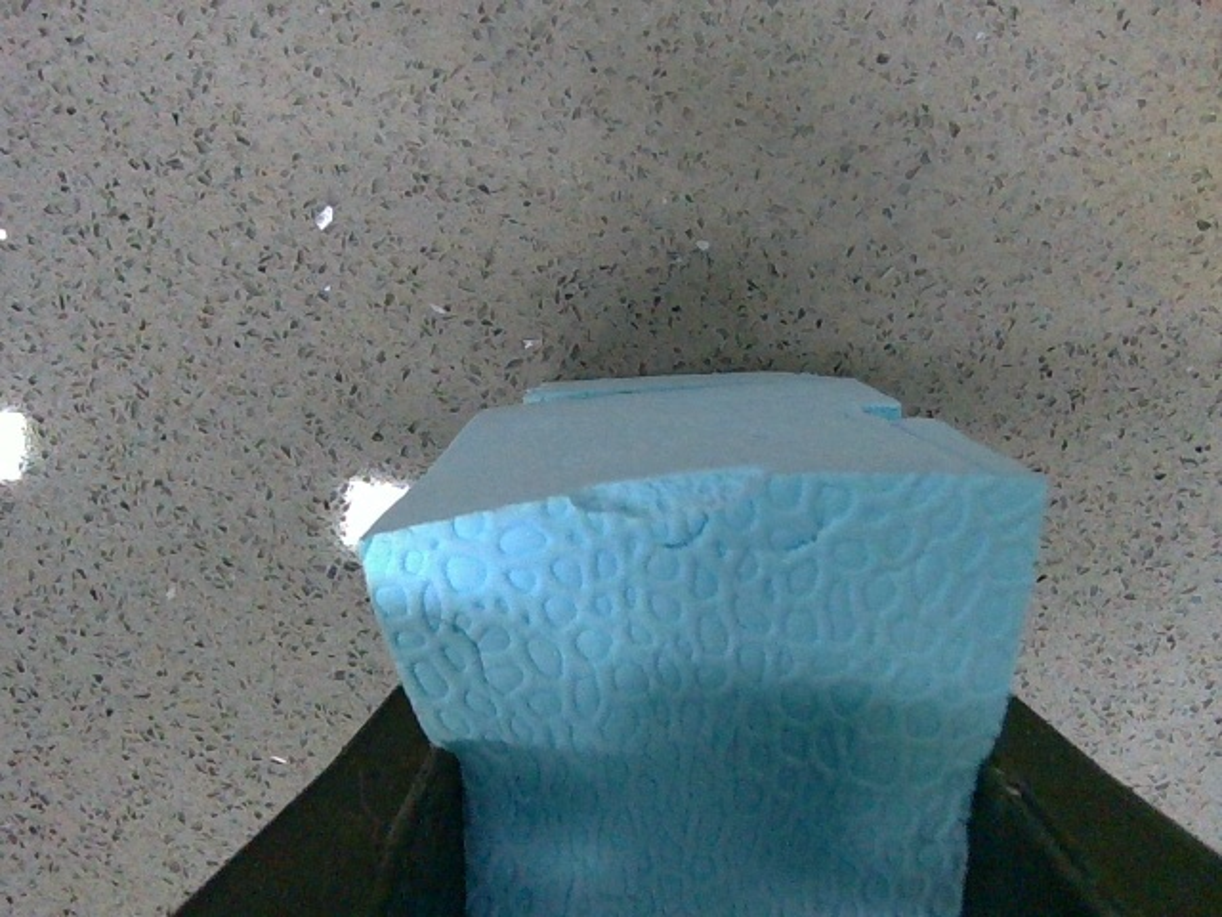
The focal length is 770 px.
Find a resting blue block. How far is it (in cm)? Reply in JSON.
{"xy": [701, 616], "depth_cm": 6.6}
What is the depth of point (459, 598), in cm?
6.7
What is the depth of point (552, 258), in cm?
18.2
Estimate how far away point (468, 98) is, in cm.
17.7
